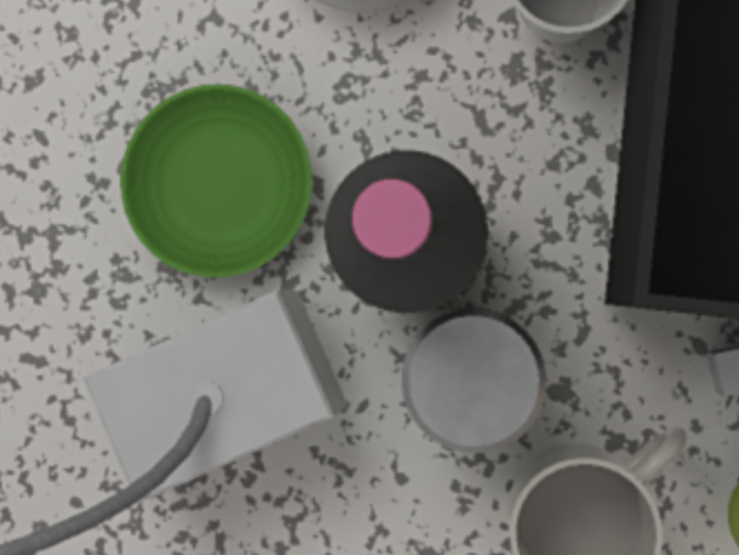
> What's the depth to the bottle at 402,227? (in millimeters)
around 589 mm
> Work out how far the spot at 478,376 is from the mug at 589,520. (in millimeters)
around 151 mm
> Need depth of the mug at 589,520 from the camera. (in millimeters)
around 876 mm
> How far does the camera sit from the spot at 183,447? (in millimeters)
around 779 mm
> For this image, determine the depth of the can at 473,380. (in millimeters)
around 776 mm
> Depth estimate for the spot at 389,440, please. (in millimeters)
around 889 mm
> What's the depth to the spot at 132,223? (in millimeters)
around 879 mm
